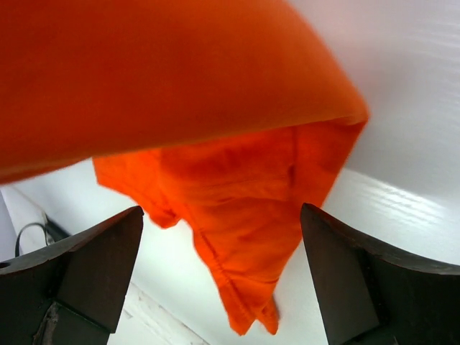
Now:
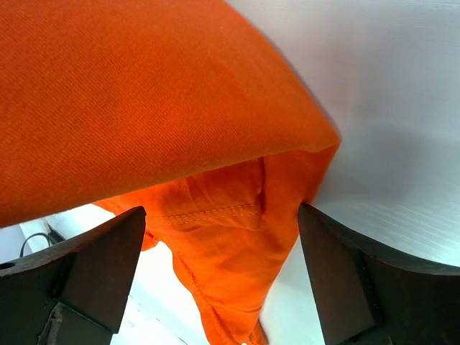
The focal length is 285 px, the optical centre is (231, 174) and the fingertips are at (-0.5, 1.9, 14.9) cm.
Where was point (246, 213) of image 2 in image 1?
[278, 184]
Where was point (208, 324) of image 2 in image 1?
[226, 297]
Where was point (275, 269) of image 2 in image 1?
[297, 240]
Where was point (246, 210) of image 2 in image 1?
[279, 181]
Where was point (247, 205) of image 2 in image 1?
[280, 177]
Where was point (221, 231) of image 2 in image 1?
[249, 204]
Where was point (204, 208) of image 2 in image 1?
[238, 179]
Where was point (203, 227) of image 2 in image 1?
[235, 198]
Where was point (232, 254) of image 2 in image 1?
[258, 225]
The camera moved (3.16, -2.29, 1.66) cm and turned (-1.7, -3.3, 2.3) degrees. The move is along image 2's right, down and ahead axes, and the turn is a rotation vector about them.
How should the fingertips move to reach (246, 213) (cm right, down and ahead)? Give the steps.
In image 1: (278, 184)
Lens distortion: small
Corrected for the turn = (278, 184) rotated by (1.7, 3.3, -2.3) degrees = (295, 173)
Disparity in x = 295 − 246 = 49 px
Pixels from centre = 295 − 231 = 64 px
Depth = (focal length × move right − pixels from centre × move ahead) / disparity = (285 × 3.16 − 64 × 1.66) / 49 = (900.6 − 106.24) / 49 = 794.36 / 49 = 16.2 cm
Right of the camera = (x − centre x) × depth / focal length = (246 − 231) × 16.2 / 285 = 0.9 cm
Down from the camera = (y − centre y) × depth / focal length = (213 − 174) × 16.2 / 285 = 2.2 cm
From the fingertips = (right, down, depth) − fingertips = (0.9, 2.2, 16.2) − (-0.5, 1.9, 14.9) = (1.4, 0.3, 1.3) cm
Between the fingers? maybe
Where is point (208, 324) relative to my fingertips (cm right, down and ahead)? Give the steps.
In image 1: (226, 297)
Lens distortion: small
Corrected for the turn = (226, 297) rotated by (1.7, 3.3, -2.3) degrees = (247, 287)
Disparity in x = 247 − 208 = 39 px
Pixels from centre = 247 − 231 = 16 px
Depth = (focal length × move right − pixels from centre × move ahead) / disparity = (285 × 3.16 − 16 × 1.66) / 39 = (900.6 − 26.56) / 39 = 874.04 / 39 = 22.4 cm
Right of the camera = (x − centre x) × depth / focal length = (208 − 231) × 22.4 / 285 = -1.8 cm
Down from the camera = (y − centre y) × depth / focal length = (324 − 174) × 22.4 / 285 = 11.8 cm
From the fingertips = (right, down, depth) − fingertips = (-1.8, 11.8, 22.4) − (-0.5, 1.9, 14.9) = (-1.3, 9.9, 7.5) cm
Between the fingers? no
